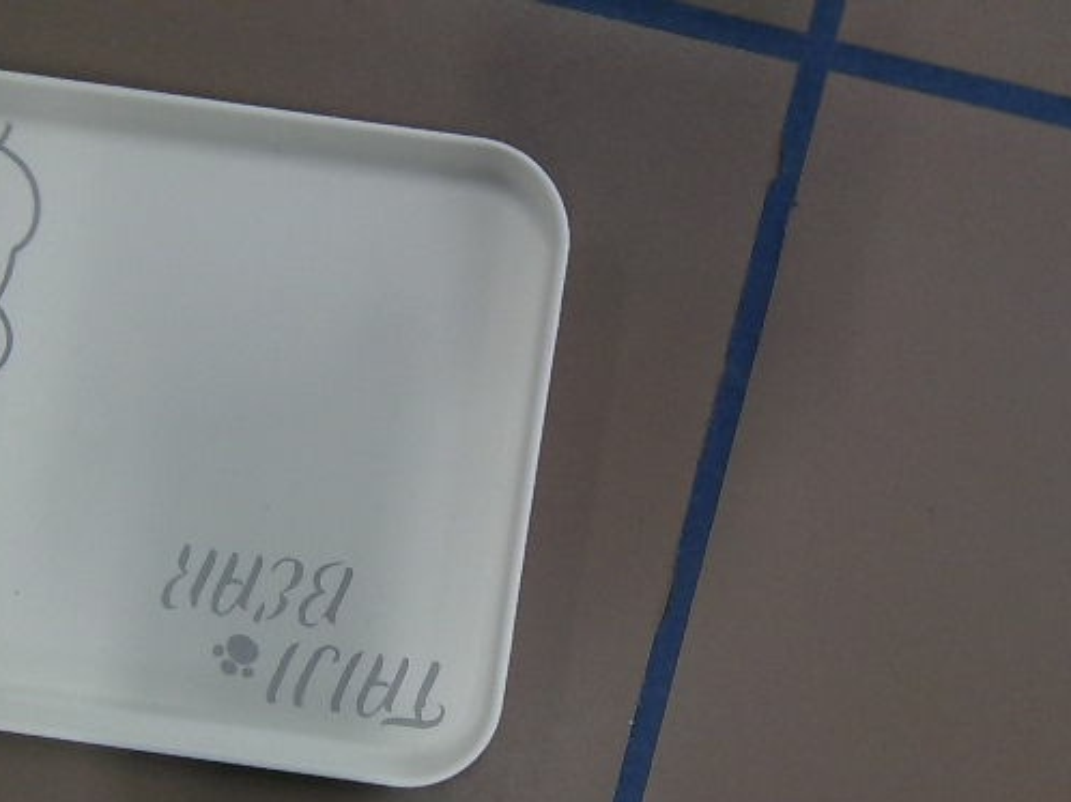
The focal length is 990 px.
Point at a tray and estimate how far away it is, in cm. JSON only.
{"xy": [177, 375], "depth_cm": 34.9}
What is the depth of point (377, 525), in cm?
35.2
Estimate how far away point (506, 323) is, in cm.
34.6
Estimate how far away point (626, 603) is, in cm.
35.4
